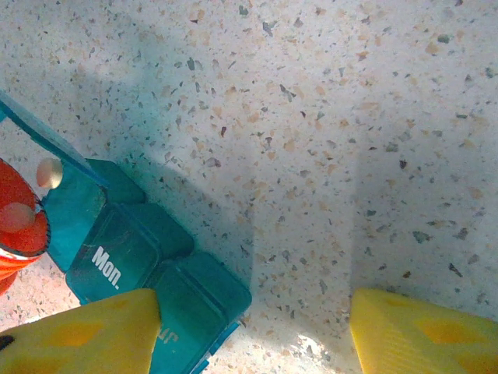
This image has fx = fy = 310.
Question: With the camera turning rightward, would whatever is at the centre of the current view leave the shot later or earlier than the dark-teal containers @ (x=128, y=261)?
A) earlier
B) later
Answer: B

Question: If the camera wanted to lean toward the white pill @ (x=50, y=173), which way would it lean, left or right?
A) right
B) left
Answer: B

Question: Suppose the image is cut in two down the middle and only the left piece is saved. Is the white pill @ (x=50, y=173) in the saved piece?
A) yes
B) no
Answer: A

